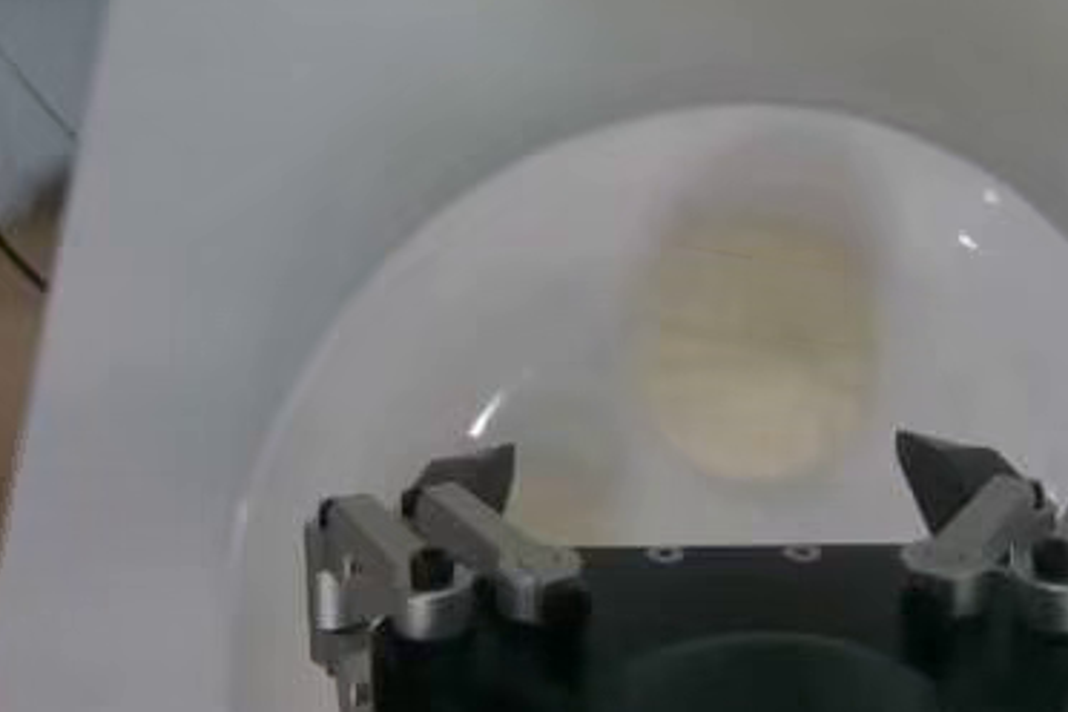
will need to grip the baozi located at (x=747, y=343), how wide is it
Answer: 8.0 centimetres.
